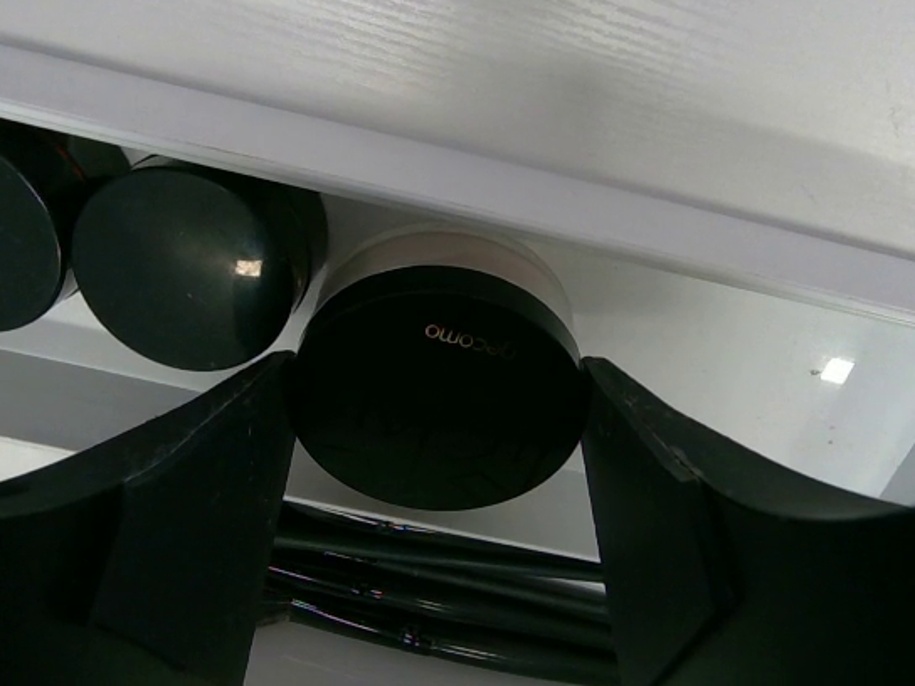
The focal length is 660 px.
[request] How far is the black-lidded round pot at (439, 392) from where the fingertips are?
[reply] Approx. 13 millimetres.
